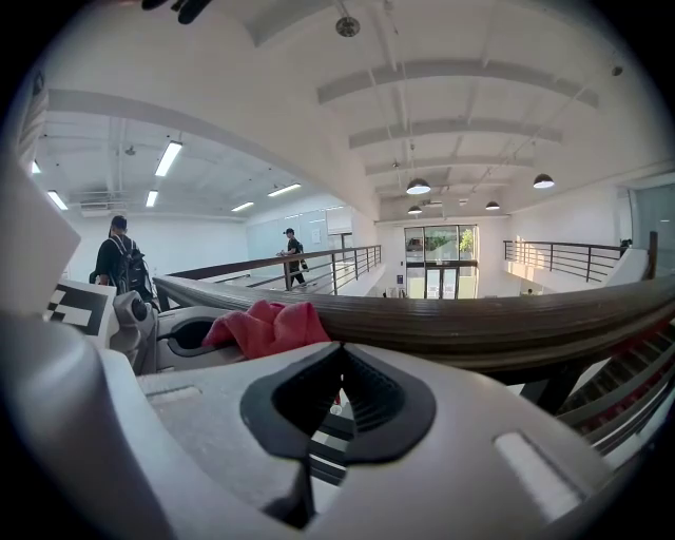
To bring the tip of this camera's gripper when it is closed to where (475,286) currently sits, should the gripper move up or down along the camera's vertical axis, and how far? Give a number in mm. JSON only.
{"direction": "down", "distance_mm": 894}

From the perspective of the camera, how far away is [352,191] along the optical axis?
3.699m

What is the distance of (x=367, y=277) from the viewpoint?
4.816 metres

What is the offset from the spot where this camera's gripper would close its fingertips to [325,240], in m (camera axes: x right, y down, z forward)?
(-0.592, -0.920, 5.166)

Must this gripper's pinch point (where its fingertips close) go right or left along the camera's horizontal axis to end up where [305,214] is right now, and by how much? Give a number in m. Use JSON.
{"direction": "left", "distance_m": 1.341}

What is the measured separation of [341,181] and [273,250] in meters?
4.273

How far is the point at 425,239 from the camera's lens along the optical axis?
7.029 metres

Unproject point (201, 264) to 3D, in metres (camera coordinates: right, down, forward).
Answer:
(-5.543, -0.103, 5.057)

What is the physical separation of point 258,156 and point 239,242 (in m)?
6.448

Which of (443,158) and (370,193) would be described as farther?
(370,193)

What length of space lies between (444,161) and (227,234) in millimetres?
8521

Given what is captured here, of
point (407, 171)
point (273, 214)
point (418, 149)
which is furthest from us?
point (273, 214)

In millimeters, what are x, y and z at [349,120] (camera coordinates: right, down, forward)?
(135, -3119, 2697)

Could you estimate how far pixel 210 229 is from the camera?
529.0 centimetres

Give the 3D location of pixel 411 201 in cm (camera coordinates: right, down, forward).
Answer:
(312.6, -296.1, 666.1)

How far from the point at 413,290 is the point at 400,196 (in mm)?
4583

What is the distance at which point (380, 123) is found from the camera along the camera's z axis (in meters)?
2.784

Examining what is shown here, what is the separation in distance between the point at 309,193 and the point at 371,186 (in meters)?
2.369

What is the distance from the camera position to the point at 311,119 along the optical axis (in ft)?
6.497

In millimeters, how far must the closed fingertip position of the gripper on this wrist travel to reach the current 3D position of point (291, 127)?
2468

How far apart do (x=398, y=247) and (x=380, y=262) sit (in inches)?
43.83

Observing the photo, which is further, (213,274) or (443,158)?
(443,158)

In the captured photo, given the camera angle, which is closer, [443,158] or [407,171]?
[443,158]

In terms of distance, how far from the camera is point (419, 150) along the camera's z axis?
3.553 metres

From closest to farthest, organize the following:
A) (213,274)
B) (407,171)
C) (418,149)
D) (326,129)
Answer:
(213,274), (326,129), (418,149), (407,171)

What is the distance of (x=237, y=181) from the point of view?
4.534 meters

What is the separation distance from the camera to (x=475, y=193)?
5.328 meters
